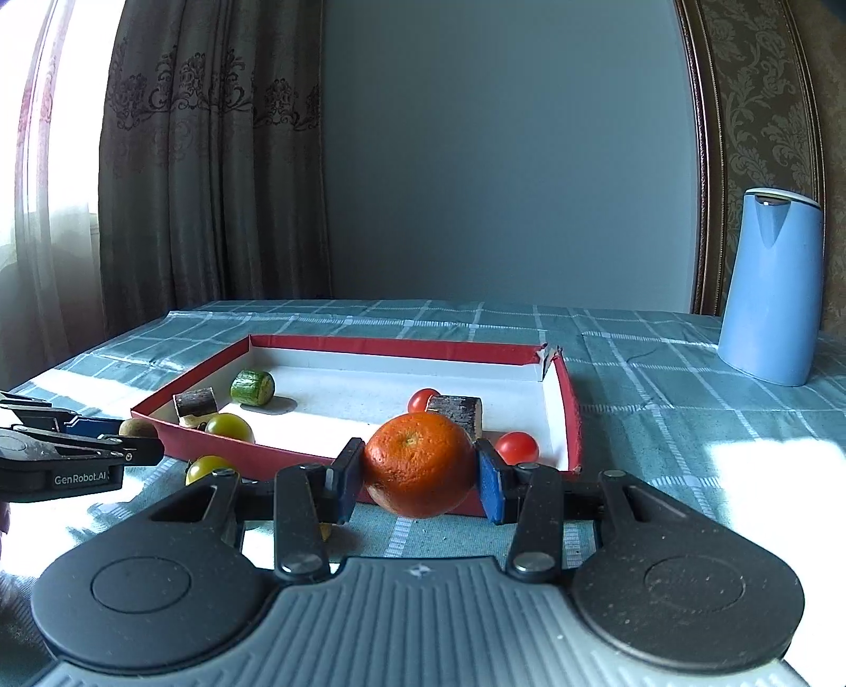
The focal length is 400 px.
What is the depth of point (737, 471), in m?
0.205
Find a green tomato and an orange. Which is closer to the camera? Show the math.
Green tomato: pixel (230, 425), depth ≈ 24.6 cm
Orange: pixel (418, 471), depth ≈ 11.8 cm
Depths: 11.8 < 24.6
Answer: orange
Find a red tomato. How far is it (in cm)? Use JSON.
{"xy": [515, 447], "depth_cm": 23.6}
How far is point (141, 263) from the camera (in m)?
0.863
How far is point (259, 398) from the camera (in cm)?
32.1
